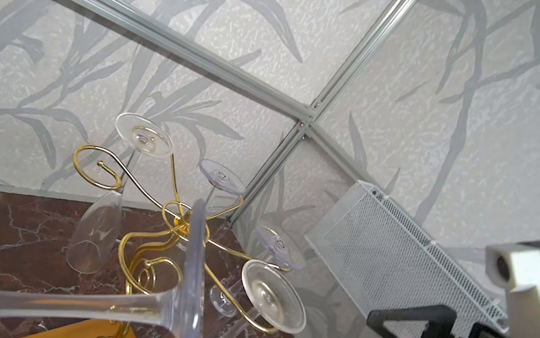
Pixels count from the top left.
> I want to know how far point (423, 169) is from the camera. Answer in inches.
About 33.3 inches from the camera.
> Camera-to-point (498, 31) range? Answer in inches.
32.3 inches from the camera.
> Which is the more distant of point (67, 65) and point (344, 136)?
Point (344, 136) lies farther out.
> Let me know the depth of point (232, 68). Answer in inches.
Close to 28.8 inches.
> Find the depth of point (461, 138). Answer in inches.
Approximately 32.1 inches.
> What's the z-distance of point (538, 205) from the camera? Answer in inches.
Maybe 28.6 inches.
